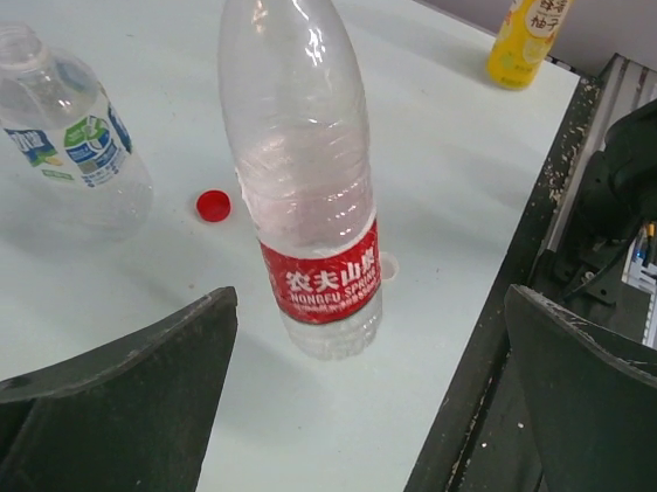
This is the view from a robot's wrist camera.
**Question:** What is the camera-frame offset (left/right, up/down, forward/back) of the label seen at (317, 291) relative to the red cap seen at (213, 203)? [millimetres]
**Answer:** 133 right, 63 down, 225 back

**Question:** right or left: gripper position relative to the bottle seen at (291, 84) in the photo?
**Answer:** right

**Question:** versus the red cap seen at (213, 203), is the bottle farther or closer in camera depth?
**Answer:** closer

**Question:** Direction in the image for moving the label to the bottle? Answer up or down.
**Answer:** up

